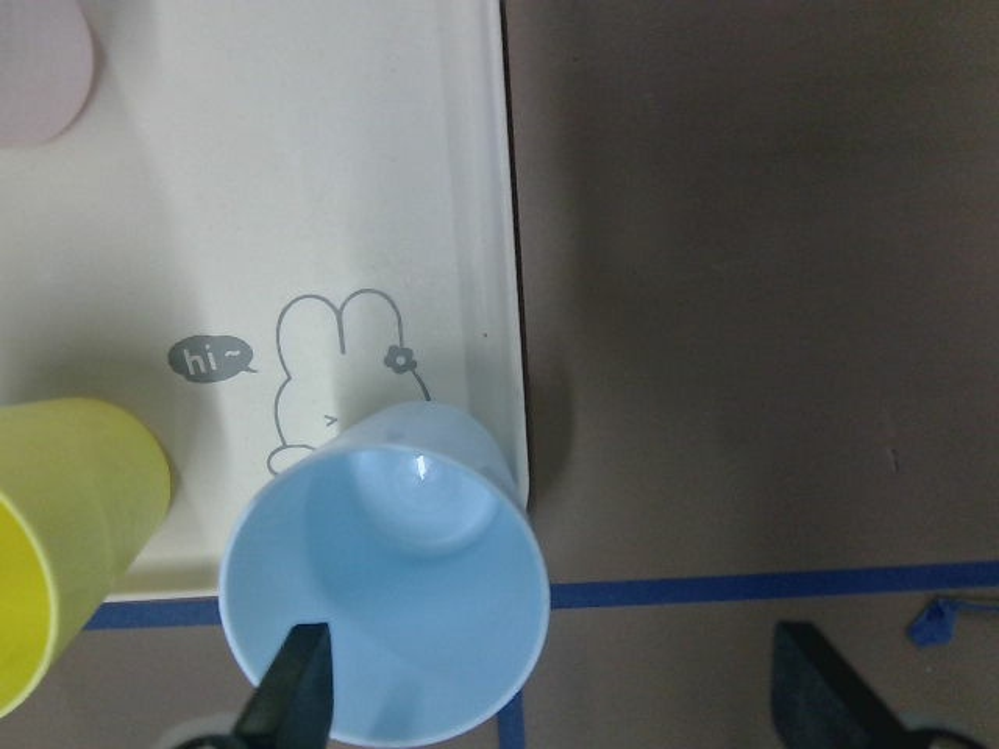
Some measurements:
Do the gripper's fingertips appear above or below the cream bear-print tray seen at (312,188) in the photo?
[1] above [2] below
[2]
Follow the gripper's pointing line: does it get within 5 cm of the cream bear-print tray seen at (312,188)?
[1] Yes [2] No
[2]
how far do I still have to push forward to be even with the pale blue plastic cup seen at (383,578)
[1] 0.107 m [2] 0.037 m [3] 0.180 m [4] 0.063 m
[4]
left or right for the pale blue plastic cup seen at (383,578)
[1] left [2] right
[1]
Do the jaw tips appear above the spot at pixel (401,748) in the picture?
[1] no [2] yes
[2]
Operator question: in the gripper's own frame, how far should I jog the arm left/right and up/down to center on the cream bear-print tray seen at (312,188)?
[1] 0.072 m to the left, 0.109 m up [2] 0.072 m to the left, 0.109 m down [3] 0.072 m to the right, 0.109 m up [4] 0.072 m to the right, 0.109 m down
[1]
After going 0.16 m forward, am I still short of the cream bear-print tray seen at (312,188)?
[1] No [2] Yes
[1]
